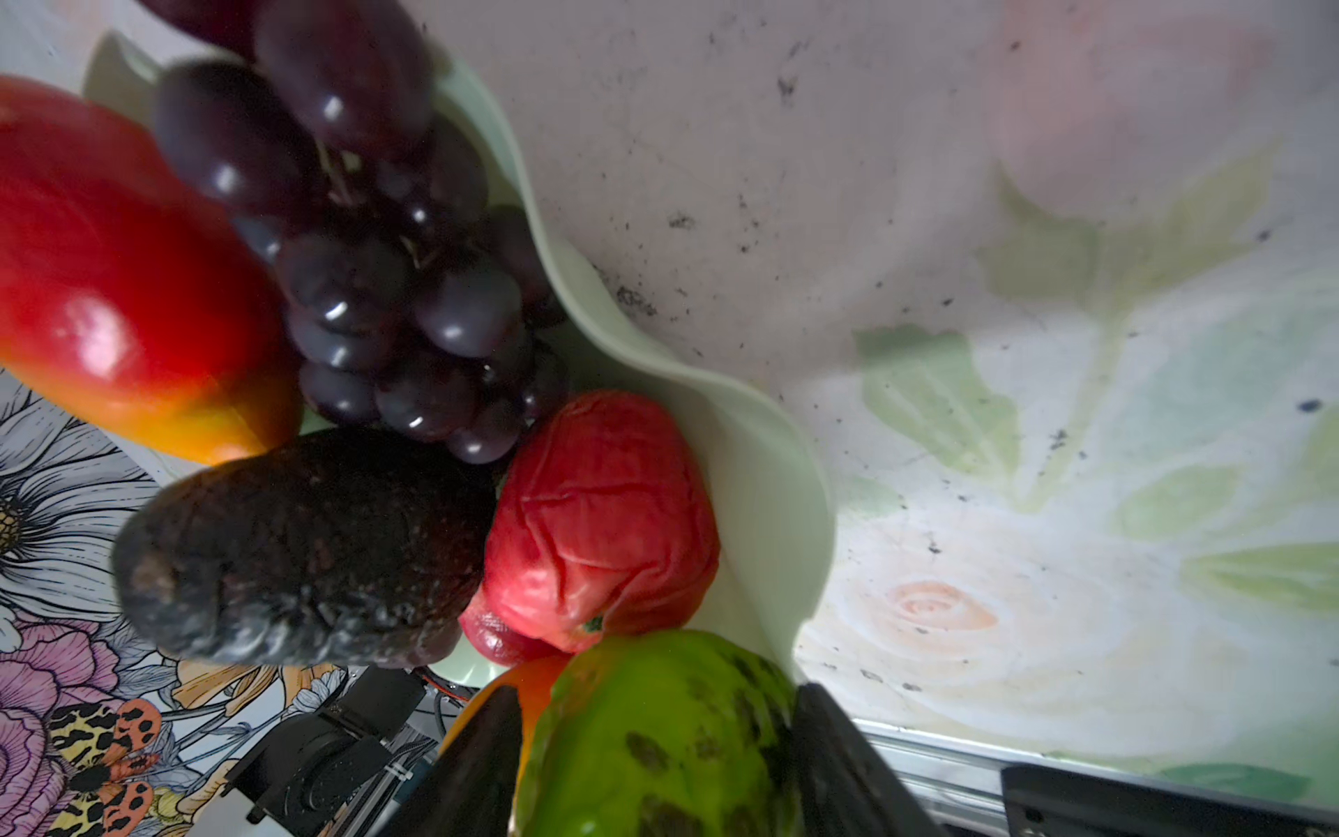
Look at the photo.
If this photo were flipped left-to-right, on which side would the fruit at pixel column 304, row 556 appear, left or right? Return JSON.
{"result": "right"}
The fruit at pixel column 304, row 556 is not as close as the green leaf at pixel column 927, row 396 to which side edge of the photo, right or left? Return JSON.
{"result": "right"}
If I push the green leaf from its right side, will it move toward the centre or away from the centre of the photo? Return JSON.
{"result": "toward the centre"}
